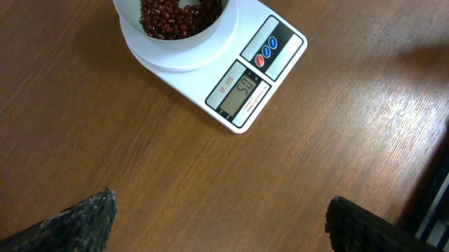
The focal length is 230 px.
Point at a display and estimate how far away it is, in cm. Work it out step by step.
Position in the image: (245, 87)
Edges: (225, 112), (251, 79)
Span in the image = sqrt((251 - 225)^2 + (112 - 79)^2) = 42 px
Physical span: about 5.2 cm
Depth = focal length * physical span / span in the image = 230 * 5.2 / 42 = 28.5 cm
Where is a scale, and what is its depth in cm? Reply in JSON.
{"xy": [228, 73], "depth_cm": 28.0}
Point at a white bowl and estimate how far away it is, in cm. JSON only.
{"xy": [125, 10], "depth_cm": 23.5}
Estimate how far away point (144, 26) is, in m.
0.262
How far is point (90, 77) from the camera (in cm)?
30.4
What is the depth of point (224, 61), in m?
0.280
